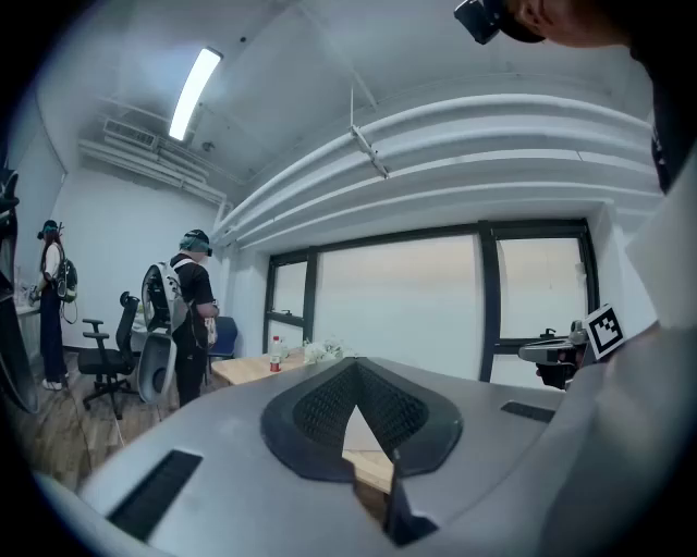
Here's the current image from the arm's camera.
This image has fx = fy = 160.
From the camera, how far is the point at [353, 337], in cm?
147.3 cm.
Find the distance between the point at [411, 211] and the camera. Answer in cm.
102.0 cm.
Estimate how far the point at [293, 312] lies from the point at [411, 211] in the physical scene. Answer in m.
1.706 m.
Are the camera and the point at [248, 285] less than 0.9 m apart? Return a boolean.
False
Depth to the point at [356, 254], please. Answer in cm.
159.2 cm.
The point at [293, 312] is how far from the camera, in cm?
196.8 cm.
